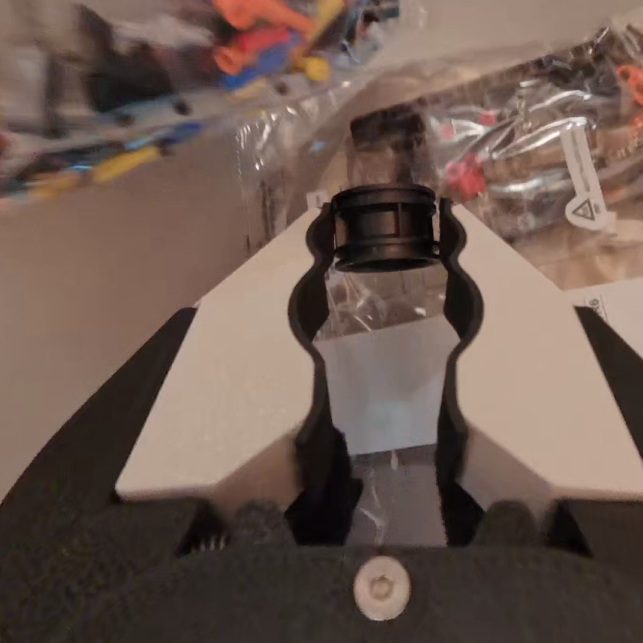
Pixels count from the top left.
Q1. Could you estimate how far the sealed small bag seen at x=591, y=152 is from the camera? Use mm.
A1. Approximately 155 millimetres.

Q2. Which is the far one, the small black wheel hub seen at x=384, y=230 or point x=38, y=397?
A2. Point x=38, y=397.

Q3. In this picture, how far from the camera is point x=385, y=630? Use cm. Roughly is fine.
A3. Approximately 5 centimetres.

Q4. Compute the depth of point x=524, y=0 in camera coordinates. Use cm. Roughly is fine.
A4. Approximately 19 centimetres.

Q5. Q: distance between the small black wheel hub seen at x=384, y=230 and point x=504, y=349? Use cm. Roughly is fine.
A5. Approximately 6 centimetres.

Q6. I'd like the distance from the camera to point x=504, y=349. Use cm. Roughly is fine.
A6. Approximately 8 centimetres.

